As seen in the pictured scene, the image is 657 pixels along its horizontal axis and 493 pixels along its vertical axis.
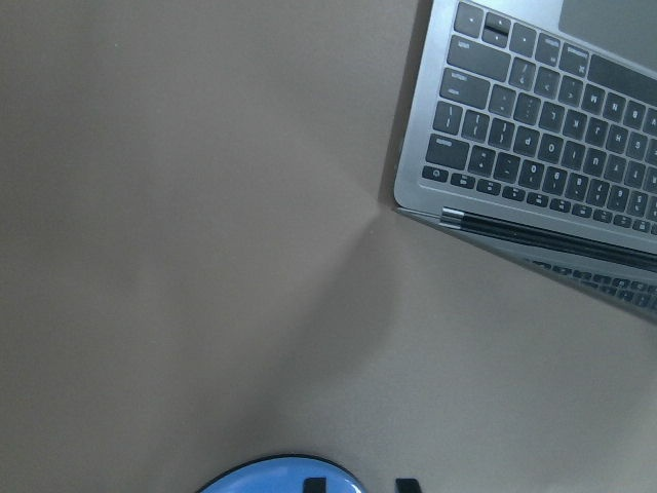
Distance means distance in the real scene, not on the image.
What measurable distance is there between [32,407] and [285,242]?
0.147 m

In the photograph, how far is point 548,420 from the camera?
1.124ft

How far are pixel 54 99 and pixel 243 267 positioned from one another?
0.385 feet

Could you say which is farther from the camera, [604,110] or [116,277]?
[604,110]

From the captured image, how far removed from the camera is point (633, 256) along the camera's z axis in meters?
0.336

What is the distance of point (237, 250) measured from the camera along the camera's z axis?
252 millimetres

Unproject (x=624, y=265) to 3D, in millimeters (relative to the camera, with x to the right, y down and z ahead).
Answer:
(205, 11, 331)

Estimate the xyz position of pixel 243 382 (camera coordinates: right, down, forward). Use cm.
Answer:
(-4.7, 7.4, 26.4)

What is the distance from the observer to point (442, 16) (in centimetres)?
26.3

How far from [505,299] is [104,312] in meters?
0.241

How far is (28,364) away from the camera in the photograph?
227 millimetres

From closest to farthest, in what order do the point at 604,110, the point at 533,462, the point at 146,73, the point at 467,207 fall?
the point at 146,73 → the point at 467,207 → the point at 604,110 → the point at 533,462

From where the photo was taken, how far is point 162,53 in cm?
22.8

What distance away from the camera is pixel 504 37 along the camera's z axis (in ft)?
0.908

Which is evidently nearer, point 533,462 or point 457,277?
point 457,277

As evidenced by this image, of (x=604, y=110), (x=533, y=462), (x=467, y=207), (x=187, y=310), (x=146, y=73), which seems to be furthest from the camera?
(x=533, y=462)

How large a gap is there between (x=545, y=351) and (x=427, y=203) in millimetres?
147

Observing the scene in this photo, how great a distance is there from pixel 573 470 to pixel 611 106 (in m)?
0.264

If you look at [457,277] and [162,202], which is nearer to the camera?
[162,202]

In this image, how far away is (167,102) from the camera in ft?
0.759

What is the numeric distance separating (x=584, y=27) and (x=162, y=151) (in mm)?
263

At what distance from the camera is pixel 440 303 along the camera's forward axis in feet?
0.980

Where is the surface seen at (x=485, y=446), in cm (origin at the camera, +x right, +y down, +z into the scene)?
(10.7, 13.5, 32.7)
